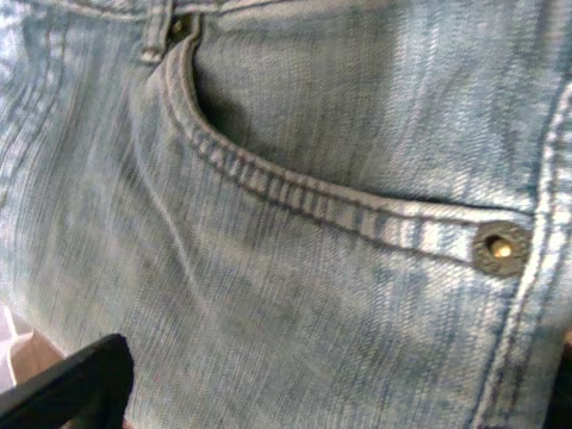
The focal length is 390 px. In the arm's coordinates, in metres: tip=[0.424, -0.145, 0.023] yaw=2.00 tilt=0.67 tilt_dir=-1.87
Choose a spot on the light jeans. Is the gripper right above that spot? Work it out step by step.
Light jeans: at (287, 238)
Spot straight below the gripper: (308, 355)
Gap right in the picture ≈ -0.007 m
Gap up in the picture ≈ 0.028 m
Picture right, in the arm's axes = (cos(yaw), sin(yaw)) = (cos(2.00), sin(2.00)) = (-0.416, 0.909)
Picture up, in the arm's axes = (-sin(yaw), cos(yaw)) = (-0.909, -0.416)
Move = gap right × picture right + gap up × picture up = -0.007 × (-0.416, 0.909) + 0.028 × (-0.909, -0.416) = (-0.023, -0.018) m
Target = tip + move = (0.424, -0.145) + (-0.023, -0.018) = (0.401, -0.163) m
Length of the move = √((-0.023)² + (-0.018)²) = 0.029 m
Lined up (within 0.02 m)? 0.029 ≥ 0.02, so no
